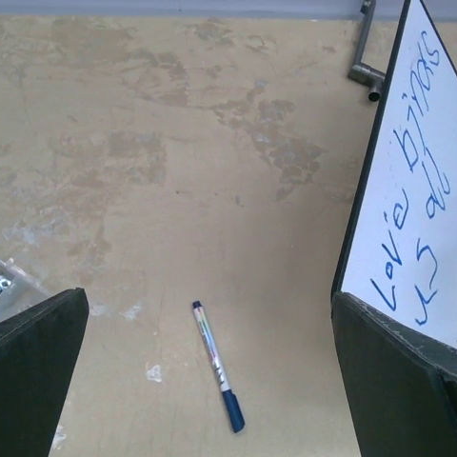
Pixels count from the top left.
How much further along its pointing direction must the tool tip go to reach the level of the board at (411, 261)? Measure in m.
0.157

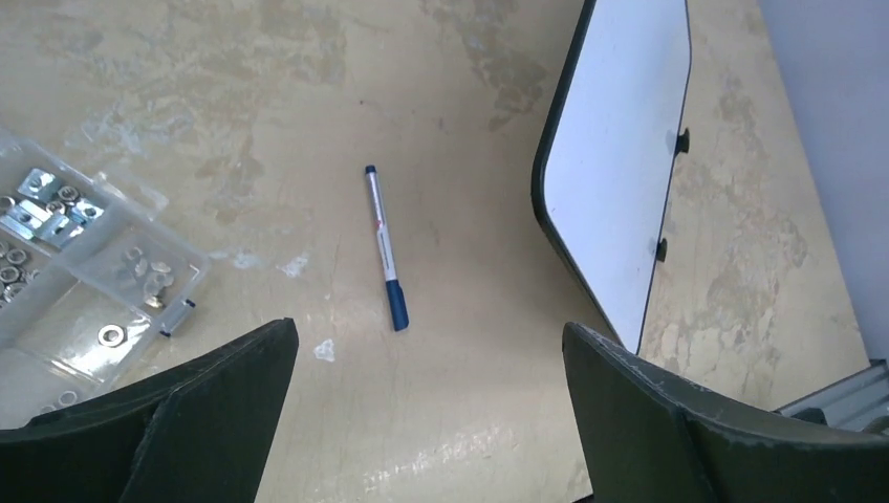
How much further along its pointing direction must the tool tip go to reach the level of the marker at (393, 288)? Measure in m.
0.147

